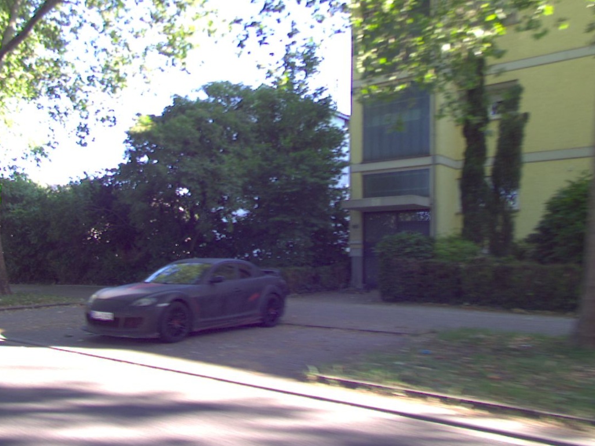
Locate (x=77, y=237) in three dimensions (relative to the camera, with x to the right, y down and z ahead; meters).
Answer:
(-8.15, 0.50, 20.66)

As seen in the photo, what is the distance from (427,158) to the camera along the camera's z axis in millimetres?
18330

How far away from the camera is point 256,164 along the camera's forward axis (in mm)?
17818

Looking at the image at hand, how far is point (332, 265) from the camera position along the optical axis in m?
19.9

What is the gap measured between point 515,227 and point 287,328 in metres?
7.20

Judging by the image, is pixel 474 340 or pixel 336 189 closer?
pixel 474 340

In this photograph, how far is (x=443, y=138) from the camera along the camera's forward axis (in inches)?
722

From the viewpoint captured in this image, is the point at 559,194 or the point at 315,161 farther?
the point at 315,161

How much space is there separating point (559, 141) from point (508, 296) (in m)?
6.42

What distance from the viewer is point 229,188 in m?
16.8

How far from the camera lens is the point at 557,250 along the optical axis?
1506 centimetres

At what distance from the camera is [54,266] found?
23.3 m

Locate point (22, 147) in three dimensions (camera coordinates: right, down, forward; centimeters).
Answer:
(-1241, -333, 2487)

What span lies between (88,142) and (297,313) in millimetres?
10893

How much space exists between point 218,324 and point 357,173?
10921mm

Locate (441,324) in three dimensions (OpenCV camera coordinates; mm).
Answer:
(2600, 1825, 11007)

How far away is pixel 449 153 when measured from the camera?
18711 millimetres

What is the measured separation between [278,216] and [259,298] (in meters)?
6.56

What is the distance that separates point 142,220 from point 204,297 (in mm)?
10472

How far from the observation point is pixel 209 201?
18849mm

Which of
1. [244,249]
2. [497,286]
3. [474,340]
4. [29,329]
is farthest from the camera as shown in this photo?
[244,249]

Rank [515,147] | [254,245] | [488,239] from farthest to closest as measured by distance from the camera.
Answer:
1. [254,245]
2. [515,147]
3. [488,239]
